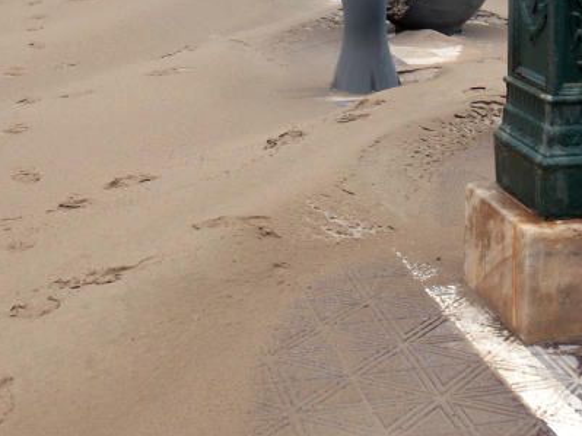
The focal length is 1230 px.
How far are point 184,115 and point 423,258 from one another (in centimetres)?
369

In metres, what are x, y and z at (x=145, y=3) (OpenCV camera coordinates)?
(-1.58, -2.32, 13.34)

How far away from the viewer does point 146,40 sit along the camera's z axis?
11507 millimetres

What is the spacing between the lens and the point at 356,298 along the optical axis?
4729mm

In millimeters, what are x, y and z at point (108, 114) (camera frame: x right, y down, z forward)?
(-1258, -722, 8618)

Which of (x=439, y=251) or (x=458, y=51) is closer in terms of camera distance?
(x=439, y=251)

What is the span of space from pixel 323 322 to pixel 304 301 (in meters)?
0.22

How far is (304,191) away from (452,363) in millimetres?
1921

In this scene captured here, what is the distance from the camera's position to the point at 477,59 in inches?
362

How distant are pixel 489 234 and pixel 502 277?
0.18 metres

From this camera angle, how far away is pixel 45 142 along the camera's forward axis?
8005 millimetres

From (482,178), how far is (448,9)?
464cm

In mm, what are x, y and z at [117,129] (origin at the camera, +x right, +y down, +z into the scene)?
(-1140, -591, 8208)

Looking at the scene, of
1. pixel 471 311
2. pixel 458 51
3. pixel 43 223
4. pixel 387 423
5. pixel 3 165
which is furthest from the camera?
pixel 458 51

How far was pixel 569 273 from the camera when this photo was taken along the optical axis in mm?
4190

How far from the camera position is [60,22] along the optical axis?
42.6 feet

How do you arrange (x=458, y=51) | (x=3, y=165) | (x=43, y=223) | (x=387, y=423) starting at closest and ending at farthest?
(x=387, y=423)
(x=43, y=223)
(x=3, y=165)
(x=458, y=51)

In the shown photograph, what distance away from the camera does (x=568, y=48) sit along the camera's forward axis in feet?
13.4

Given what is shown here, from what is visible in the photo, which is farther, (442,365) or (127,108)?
(127,108)

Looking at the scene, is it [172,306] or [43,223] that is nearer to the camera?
[172,306]

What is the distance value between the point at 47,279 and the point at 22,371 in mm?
931

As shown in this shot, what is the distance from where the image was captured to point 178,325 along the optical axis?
4.65 metres

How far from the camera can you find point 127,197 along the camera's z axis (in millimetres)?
6545
